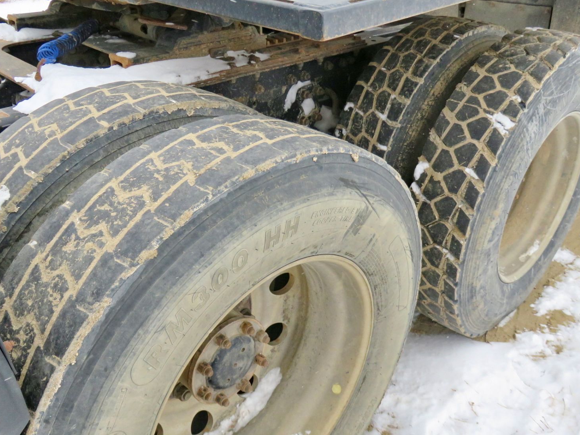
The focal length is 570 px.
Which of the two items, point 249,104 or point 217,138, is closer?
point 217,138

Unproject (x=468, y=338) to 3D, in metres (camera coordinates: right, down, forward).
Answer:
(0.84, 0.57, 2.69)

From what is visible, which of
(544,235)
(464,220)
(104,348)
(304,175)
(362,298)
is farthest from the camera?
(544,235)

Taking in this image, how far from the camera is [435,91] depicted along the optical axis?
2.20 meters

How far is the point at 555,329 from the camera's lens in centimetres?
273

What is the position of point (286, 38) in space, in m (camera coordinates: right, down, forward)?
(-0.01, -0.70, 2.22)

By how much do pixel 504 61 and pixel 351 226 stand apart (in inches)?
43.5

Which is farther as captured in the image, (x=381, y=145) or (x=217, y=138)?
(x=381, y=145)

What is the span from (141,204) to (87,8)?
180 cm

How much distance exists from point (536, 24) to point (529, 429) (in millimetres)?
2632

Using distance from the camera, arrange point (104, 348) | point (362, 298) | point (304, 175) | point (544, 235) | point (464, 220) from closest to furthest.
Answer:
1. point (104, 348)
2. point (304, 175)
3. point (362, 298)
4. point (464, 220)
5. point (544, 235)

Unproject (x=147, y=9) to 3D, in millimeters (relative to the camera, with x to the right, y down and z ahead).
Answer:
(-511, -744, 2025)

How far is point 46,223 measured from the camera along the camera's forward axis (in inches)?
49.4

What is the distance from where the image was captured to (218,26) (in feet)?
6.95

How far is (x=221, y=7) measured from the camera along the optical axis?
4.45 feet

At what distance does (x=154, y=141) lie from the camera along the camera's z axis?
1345mm

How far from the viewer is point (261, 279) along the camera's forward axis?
4.25ft

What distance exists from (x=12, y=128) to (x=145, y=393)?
0.85 m

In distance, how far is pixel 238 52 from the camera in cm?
213

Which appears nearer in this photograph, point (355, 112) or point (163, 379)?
point (163, 379)

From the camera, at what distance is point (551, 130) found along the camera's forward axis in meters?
2.27

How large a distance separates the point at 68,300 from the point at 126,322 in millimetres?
141

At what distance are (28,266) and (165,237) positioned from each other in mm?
357
